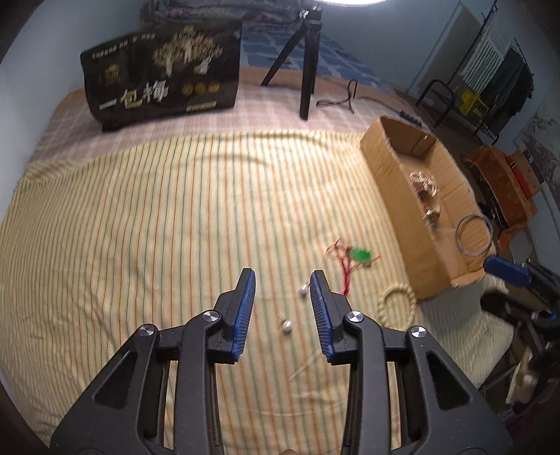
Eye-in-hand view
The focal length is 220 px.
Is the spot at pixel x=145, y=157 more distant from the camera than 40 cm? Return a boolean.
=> False
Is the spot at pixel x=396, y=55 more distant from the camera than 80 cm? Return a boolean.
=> True
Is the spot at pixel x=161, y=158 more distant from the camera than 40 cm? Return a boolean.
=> False
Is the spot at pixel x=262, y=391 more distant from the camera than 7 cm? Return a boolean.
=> True
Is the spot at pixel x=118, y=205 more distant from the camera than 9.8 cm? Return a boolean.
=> True
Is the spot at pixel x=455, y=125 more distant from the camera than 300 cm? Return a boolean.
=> False
